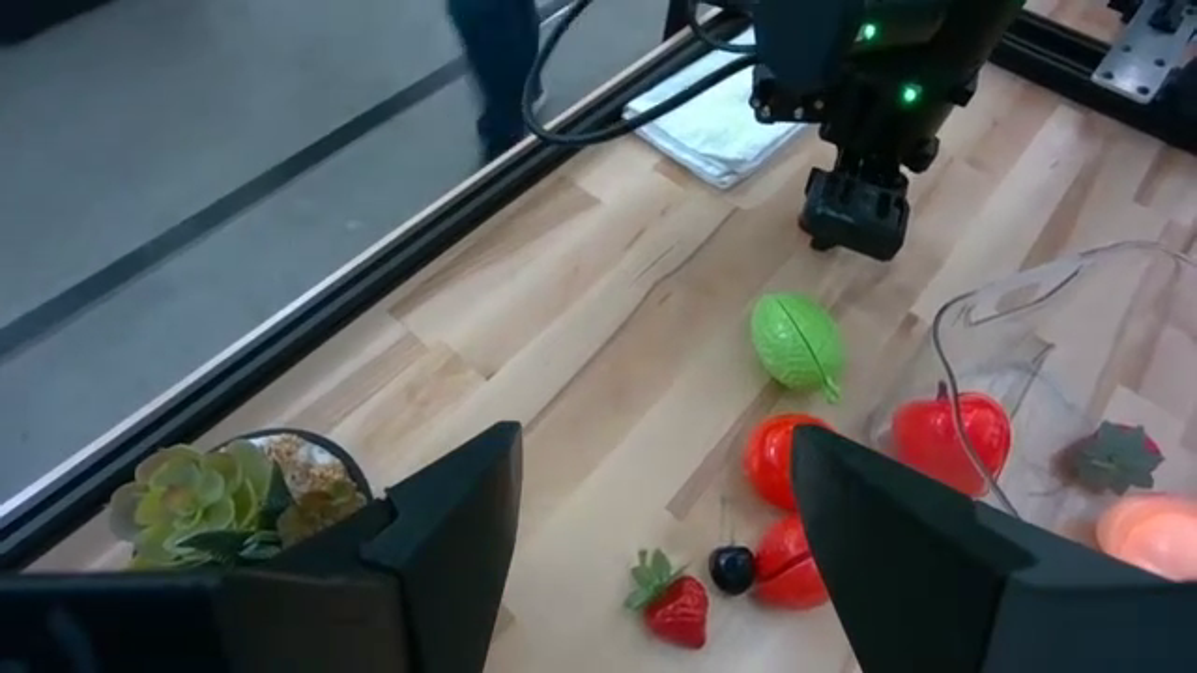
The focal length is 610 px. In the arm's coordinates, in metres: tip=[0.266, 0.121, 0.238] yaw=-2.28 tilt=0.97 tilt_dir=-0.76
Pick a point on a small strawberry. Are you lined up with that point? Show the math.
Small strawberry: pixel (666, 599)
Going straight down, the gripper lands at: (592, 652)
Gap right in the image ≈ 0.034 m
Gap up in the image ≈ 0.020 m
Image right, in the arm's axes = (cos(yaw), sin(yaw)) = (cos(-2.28), sin(-2.28)) = (-0.651, -0.759)
Image up, in the arm's axes = (-sin(yaw), cos(yaw)) = (0.759, -0.651)
Move = gap right × image right + gap up × image up = 0.034 × (-0.651, -0.759) + 0.020 × (0.759, -0.651) = (-0.007, -0.039) m
New position = tip + move = (0.266, 0.121) + (-0.007, -0.039) = (0.259, 0.082) m
Length of the move = √((-0.007)² + (-0.039)²) = 0.040 m
Lined up (within 0.02 m)? 0.040 ≥ 0.02, so no
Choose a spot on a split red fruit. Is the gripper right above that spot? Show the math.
Split red fruit: pixel (928, 447)
Going straight down, the gripper lands at: (592, 652)
Gap right in the image ≈ 0.174 m
Gap up in the image ≈ 0.092 m
Image right, in the arm's axes = (cos(yaw), sin(yaw)) = (cos(-2.28), sin(-2.28)) = (-0.651, -0.759)
Image up, in the arm's axes = (-sin(yaw), cos(yaw)) = (0.759, -0.651)
Move = gap right × image right + gap up × image up = 0.174 × (-0.651, -0.759) + 0.092 × (0.759, -0.651) = (-0.043, -0.192) m
New position = tip + move = (0.266, 0.121) + (-0.043, -0.192) = (0.223, -0.071) m
Length of the move = √((-0.043)² + (-0.192)²) = 0.197 m
Lined up (within 0.02 m)? 0.197 ≥ 0.02, so no
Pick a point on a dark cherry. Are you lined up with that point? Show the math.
Dark cherry: pixel (734, 561)
Going straight down, the gripper lands at: (592, 652)
Gap right in the image ≈ 0.070 m
Gap up in the image ≈ 0.039 m
Image right, in the arm's axes = (cos(yaw), sin(yaw)) = (cos(-2.28), sin(-2.28)) = (-0.651, -0.759)
Image up, in the arm's axes = (-sin(yaw), cos(yaw)) = (0.759, -0.651)
Move = gap right × image right + gap up × image up = 0.070 × (-0.651, -0.759) + 0.039 × (0.759, -0.651) = (-0.016, -0.079) m
New position = tip + move = (0.266, 0.121) + (-0.016, -0.079) = (0.250, 0.042) m
Length of the move = √((-0.016)² + (-0.079)²) = 0.081 m
Lined up (within 0.02 m)? 0.081 ≥ 0.02, so no
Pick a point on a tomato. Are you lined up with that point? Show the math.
Tomato: pixel (771, 442)
Going straight down, the gripper lands at: (592, 652)
Gap right in the image ≈ 0.092 m
Gap up in the image ≈ 0.096 m
Image right, in the arm's axes = (cos(yaw), sin(yaw)) = (cos(-2.28), sin(-2.28)) = (-0.651, -0.759)
Image up, in the arm's axes = (-sin(yaw), cos(yaw)) = (0.759, -0.651)
Move = gap right × image right + gap up × image up = 0.092 × (-0.651, -0.759) + 0.096 × (0.759, -0.651) = (0.013, -0.132) m
New position = tip + move = (0.266, 0.121) + (0.013, -0.132) = (0.279, -0.011) m
Length of the move = √(0.013² + (-0.132)²) = 0.133 m
Lined up (within 0.02 m)? 0.133 ≥ 0.02, so no
